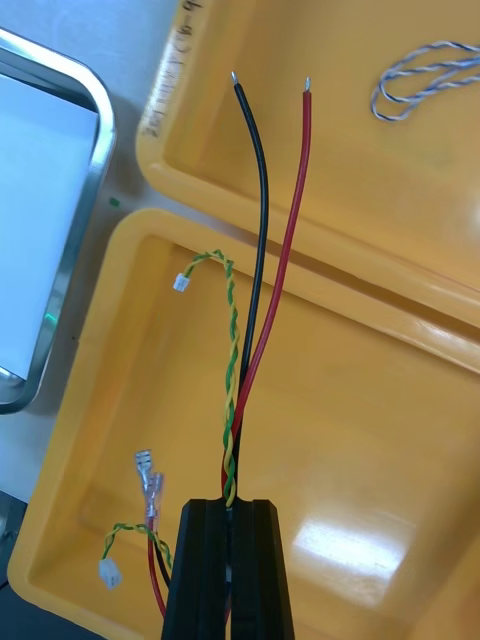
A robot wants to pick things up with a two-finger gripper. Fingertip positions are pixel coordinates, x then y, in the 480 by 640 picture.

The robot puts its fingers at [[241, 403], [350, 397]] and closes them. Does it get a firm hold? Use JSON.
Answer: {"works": false, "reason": "off_balance"}

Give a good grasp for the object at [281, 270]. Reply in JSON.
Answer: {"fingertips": [[236, 202], [327, 192]]}

